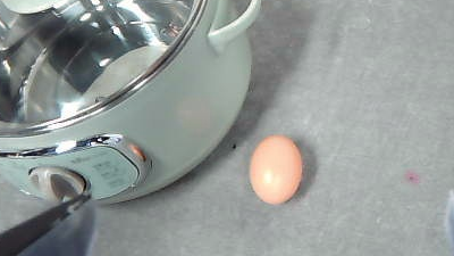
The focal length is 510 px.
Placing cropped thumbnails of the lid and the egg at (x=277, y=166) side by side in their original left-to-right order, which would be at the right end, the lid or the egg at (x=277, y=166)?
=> The egg.
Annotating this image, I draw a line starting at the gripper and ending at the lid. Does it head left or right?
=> Left.
